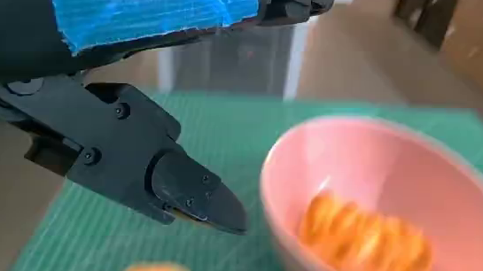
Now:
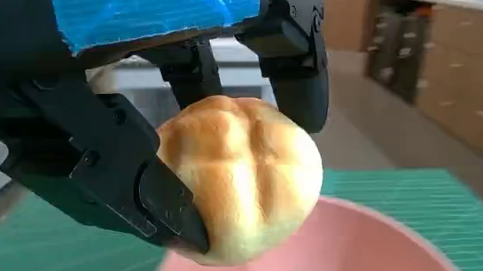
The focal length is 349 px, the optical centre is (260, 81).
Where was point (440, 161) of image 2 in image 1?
[457, 109]
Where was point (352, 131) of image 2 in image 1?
[374, 73]
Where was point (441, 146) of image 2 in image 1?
[460, 95]
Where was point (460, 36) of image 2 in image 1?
out of view
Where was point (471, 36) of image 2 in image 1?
out of view
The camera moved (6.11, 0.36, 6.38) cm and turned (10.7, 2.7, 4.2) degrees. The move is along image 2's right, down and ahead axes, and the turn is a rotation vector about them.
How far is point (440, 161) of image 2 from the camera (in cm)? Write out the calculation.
Match in image 1: (457, 109)
Lens distortion: small
With the camera's turn undone = (457, 109) rotated by (-10.7, -2.7, -4.2) degrees = (445, 161)
Disparity in x = 445 - 440 = 5 px, too small to triangulate
Estimated depth: about 190.1 cm
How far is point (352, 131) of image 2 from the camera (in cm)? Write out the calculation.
Match in image 1: (374, 73)
Lens distortion: small
With the camera's turn undone = (374, 73) rotated by (-10.7, -2.7, -4.2) degrees = (359, 131)
Disparity in x = 359 - 352 = 7 px, too small to triangulate
Estimated depth: about 222.6 cm
